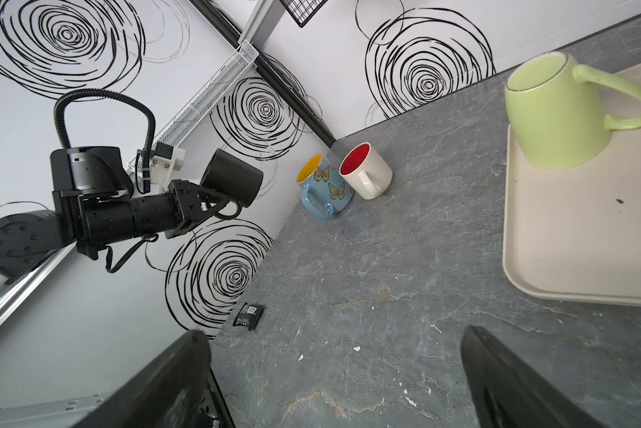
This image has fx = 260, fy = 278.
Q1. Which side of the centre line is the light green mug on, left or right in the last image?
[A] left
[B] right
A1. B

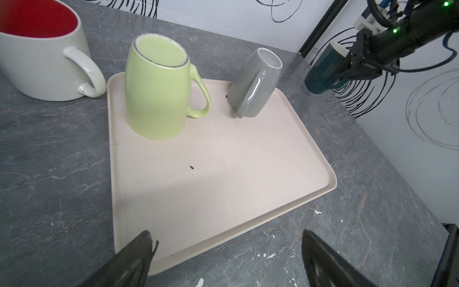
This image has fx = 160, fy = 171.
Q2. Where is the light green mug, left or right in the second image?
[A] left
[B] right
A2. A

